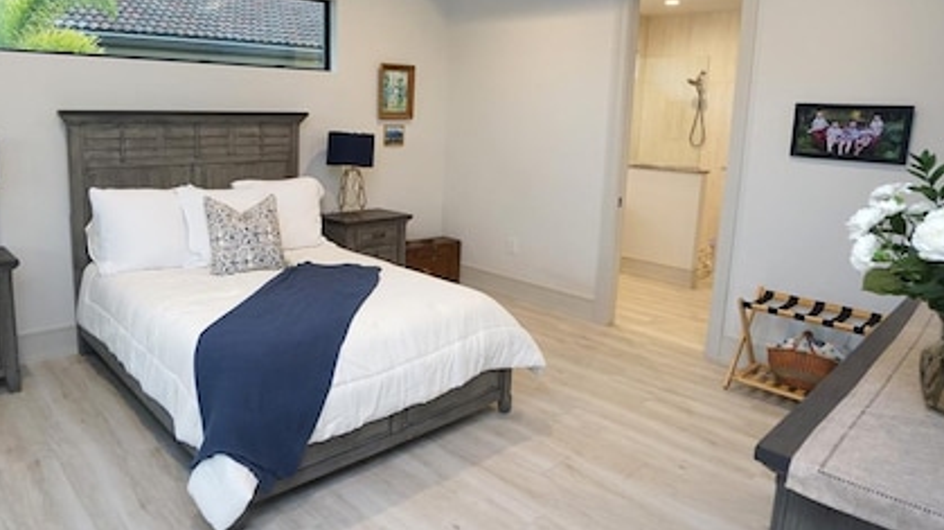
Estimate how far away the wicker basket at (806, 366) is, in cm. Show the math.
Edges: (767, 349), (836, 366)
Real span ≈ 37.2 cm
Span in the image = √((836 − 767)² + (366 − 349)²) = 71 px
Focal length ≈ 650 px
Depth = focal length × real span / span in the image = 650 × 37.2 / 71 = 340.6 cm
